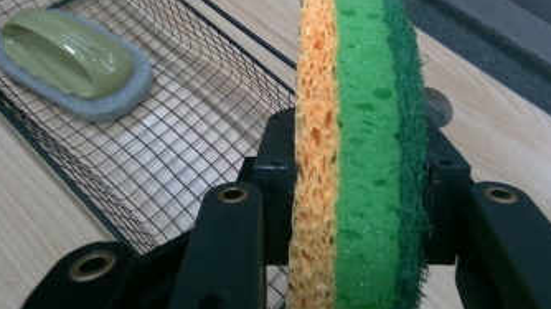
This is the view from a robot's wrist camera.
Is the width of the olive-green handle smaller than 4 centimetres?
No
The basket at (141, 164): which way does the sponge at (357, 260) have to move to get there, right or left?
left
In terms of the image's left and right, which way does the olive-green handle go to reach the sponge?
right
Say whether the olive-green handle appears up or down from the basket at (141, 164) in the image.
up
